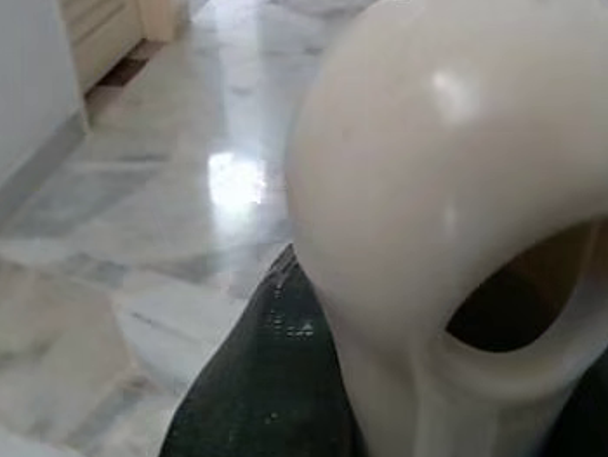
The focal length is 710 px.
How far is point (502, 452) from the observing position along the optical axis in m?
0.067

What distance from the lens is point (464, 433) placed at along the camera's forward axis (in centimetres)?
6.2

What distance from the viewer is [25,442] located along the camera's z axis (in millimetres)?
1060

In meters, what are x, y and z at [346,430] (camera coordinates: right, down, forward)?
(0.004, 0.018, 0.062)

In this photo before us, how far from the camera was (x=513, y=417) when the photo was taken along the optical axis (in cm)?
6.3

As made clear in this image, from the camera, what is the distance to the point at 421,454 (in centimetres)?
6.4

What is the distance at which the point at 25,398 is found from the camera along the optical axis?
1.125 m

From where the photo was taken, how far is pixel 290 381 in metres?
0.064

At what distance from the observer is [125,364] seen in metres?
1.176
